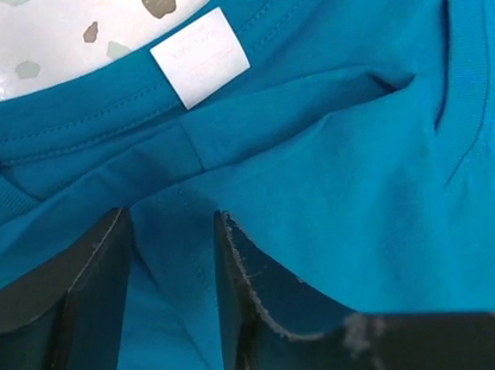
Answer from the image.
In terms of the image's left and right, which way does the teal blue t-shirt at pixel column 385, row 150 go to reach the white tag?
left
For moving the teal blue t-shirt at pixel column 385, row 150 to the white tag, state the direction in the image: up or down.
up
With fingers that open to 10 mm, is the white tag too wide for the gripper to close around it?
yes
